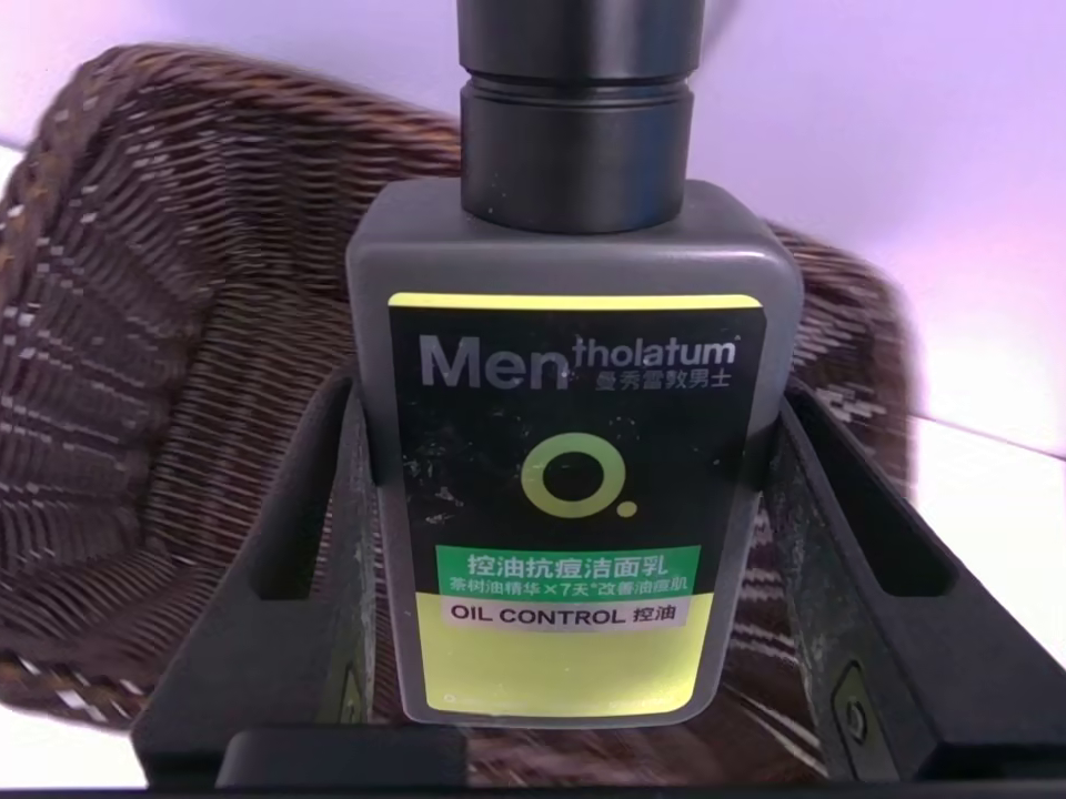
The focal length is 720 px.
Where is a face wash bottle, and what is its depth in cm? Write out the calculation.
Position in the image: (575, 445)
Edge pixels: (360, 363), (788, 363)
Size in pixels = 788 - 360 = 428 px
Real size ≈ 6.6 cm
Depth = focal length * real size / size in pixels = 720 * 6.6 / 428 = 11.1 cm
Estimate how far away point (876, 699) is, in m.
0.081
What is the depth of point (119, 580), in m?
0.239
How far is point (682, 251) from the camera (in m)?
0.103
